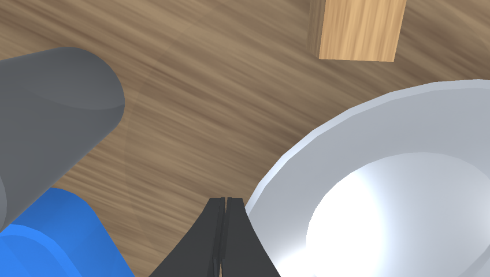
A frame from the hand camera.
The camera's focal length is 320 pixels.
To line up on the block, the camera view shows the gripper should go up.
To point right at the cylinder, I need to shift 4.6 centimeters left and 4.7 centimeters up.
The lateral shift required before the jaws line up with the block is 4.2 centimeters right.
Only counting the approach direction, the plate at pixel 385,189 is forward of the fingertip plane by 2.1 centimeters.
The off-center distance of the plate from the gripper centerline is 7.3 centimeters right.
Seen from the gripper's frame, the fingertips reach the spot at pixel 274,147 by moving 2.1 centimeters right, 1.4 centimeters up and 2.6 centimeters forward.
Ignoring sideways offset, the spot at pixel 409,13 is ahead of the fingertips along the tool axis by 2.8 centimeters.
The spot at pixel 446,262 sits 12.3 centimeters from the gripper's fingertips.
